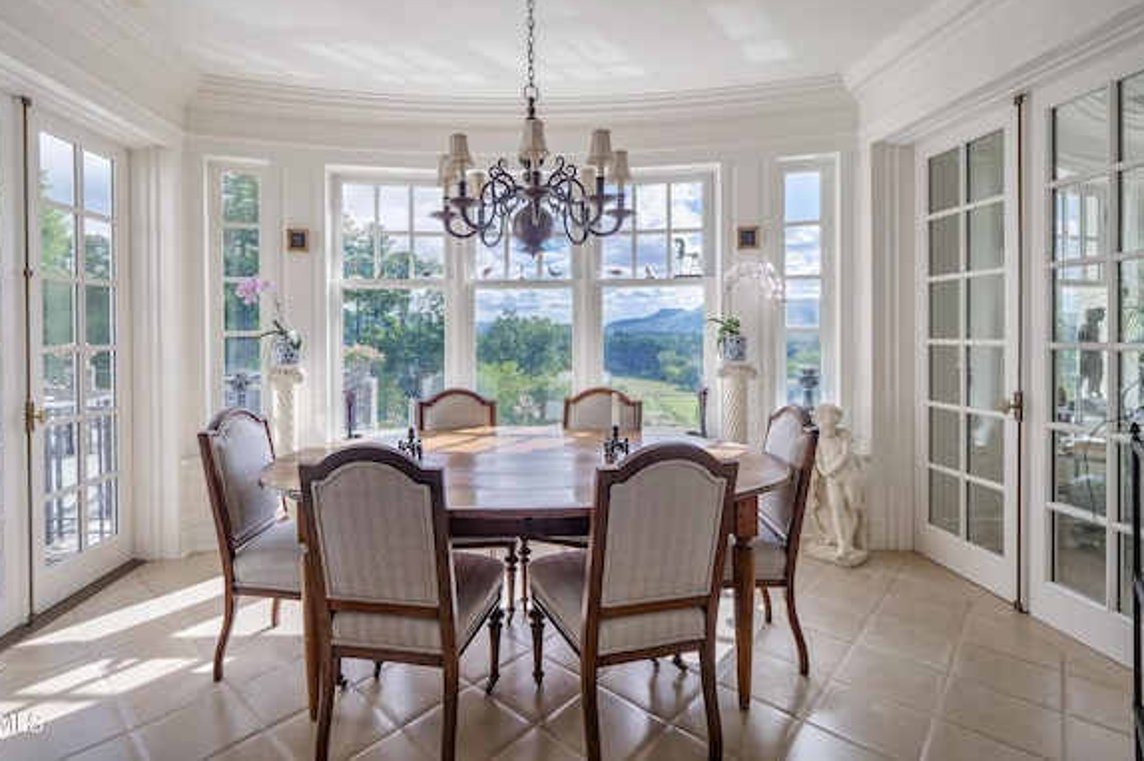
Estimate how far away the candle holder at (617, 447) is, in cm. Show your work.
Edges: (614, 424), (614, 463)
Actual size ≈ 14.5 cm
Size in the image = 463 − 424 = 39 px
Focal length ≈ 630 px
Depth = focal length × actual size / size in the image = 630 × 14.5 / 39 = 234.2 cm
